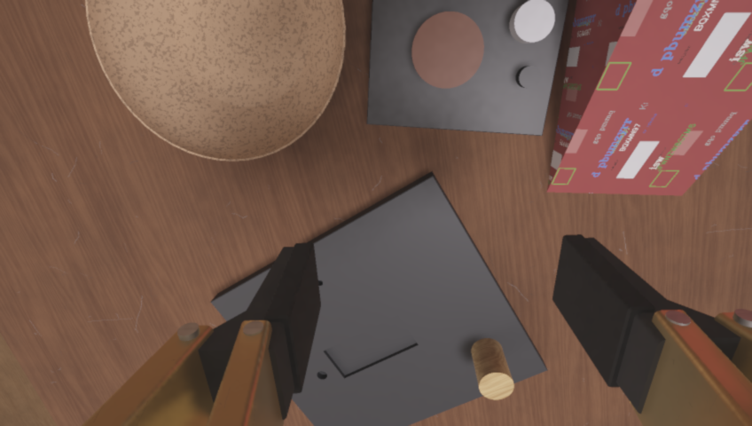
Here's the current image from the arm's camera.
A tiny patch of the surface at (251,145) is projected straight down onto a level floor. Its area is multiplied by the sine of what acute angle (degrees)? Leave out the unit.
33

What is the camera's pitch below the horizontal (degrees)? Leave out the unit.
70

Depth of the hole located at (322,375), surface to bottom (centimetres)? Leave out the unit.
0.5

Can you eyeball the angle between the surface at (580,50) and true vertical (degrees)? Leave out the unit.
0

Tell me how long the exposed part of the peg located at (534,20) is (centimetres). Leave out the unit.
1.1

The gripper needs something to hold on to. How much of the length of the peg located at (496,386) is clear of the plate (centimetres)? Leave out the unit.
3.5

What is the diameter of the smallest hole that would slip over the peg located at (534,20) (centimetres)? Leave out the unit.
2.1

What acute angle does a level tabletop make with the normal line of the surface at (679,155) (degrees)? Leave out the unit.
57

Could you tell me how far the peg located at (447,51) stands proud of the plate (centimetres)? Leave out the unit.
0.6

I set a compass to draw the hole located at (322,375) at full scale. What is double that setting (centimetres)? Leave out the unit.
0.8

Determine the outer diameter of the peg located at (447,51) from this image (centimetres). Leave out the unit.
4.0

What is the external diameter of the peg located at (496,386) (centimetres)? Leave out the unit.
2.2

